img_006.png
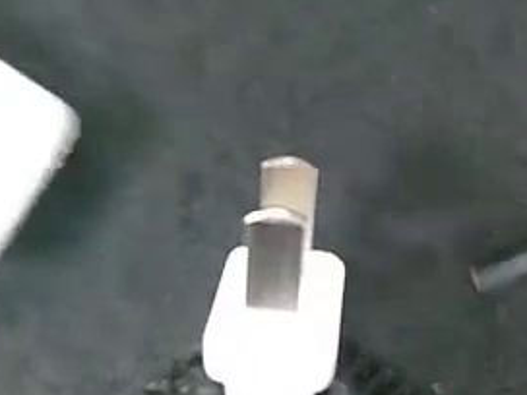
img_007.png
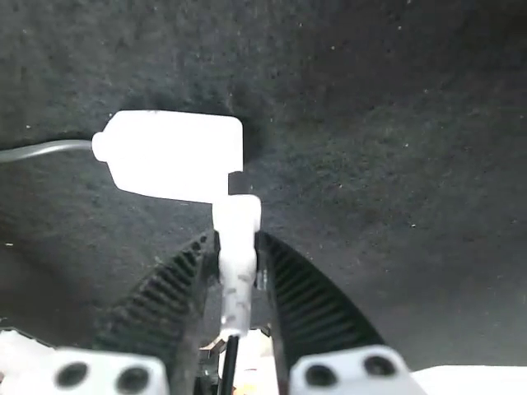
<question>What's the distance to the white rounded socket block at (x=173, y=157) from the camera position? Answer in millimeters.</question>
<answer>Depth: 128mm.</answer>
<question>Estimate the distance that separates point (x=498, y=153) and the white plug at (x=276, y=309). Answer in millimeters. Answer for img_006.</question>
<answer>Somewhere around 42mm.</answer>
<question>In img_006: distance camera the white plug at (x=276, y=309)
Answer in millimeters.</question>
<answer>Depth: 113mm.</answer>
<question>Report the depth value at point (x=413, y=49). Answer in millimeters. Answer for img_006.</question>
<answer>I'd estimate 125mm.</answer>
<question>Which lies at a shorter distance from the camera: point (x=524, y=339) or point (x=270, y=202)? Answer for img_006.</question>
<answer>The nearer one is point (x=270, y=202).</answer>
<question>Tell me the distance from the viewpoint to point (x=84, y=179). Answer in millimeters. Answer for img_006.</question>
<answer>The camera is 131mm from point (x=84, y=179).</answer>
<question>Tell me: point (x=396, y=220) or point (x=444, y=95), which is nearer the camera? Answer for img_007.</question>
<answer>Point (x=444, y=95) is nearer.</answer>
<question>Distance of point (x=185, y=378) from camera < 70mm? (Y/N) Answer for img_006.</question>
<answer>N</answer>
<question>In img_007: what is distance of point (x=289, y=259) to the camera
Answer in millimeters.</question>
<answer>Point (x=289, y=259) sits about 115mm away.</answer>
